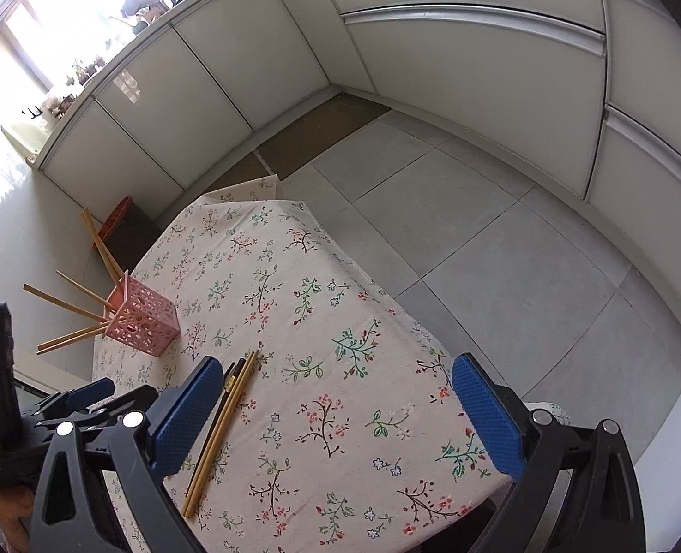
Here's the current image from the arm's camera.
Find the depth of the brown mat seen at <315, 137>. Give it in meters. 1.011 m
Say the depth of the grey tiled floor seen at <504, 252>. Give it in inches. 19.7 in
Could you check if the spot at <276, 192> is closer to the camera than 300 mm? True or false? false
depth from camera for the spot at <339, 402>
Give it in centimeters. 23.0 cm
